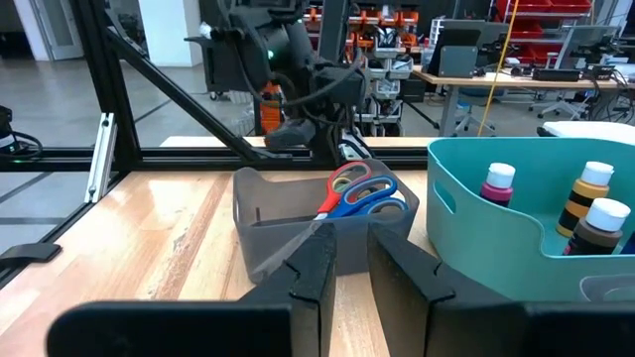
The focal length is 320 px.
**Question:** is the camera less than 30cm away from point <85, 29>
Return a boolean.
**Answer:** false

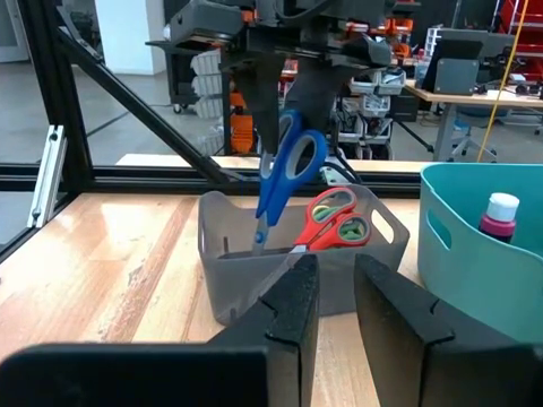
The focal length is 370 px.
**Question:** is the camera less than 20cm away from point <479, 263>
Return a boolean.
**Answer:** false

